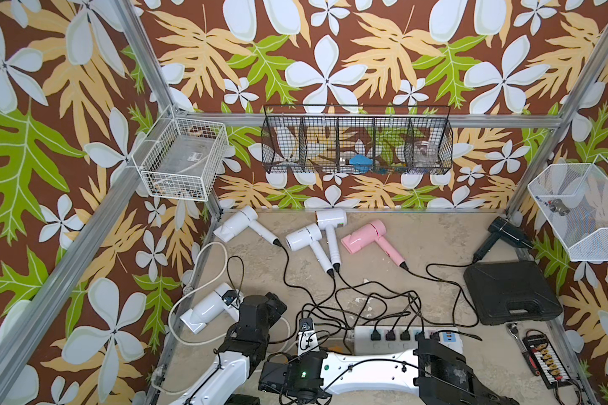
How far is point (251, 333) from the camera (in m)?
0.679
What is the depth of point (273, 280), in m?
1.027
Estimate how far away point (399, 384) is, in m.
0.493
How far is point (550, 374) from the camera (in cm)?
83.2
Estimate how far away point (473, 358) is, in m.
0.875
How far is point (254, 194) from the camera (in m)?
1.218
